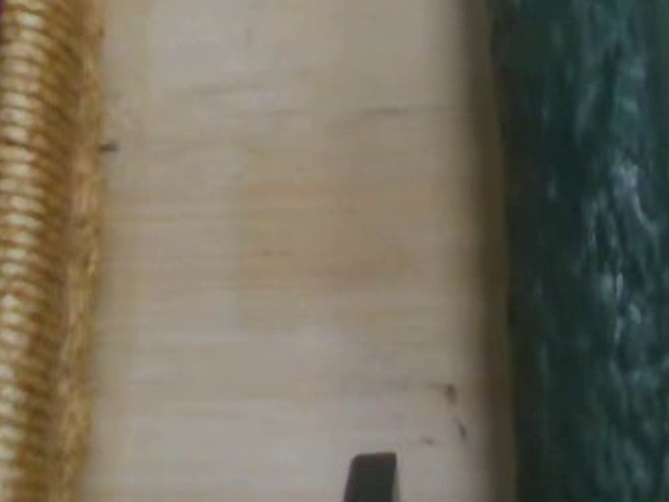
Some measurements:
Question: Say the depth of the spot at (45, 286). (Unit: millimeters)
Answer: Looks like 207mm.

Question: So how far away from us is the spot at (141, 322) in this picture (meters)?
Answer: Close to 0.268m.

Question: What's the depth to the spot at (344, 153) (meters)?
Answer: The spot at (344, 153) sits about 0.266m away.

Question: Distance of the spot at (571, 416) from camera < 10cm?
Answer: no

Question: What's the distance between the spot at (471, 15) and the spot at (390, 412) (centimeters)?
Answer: My estimate is 8.9cm.

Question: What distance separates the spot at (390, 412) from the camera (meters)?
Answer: The depth is 0.251m.

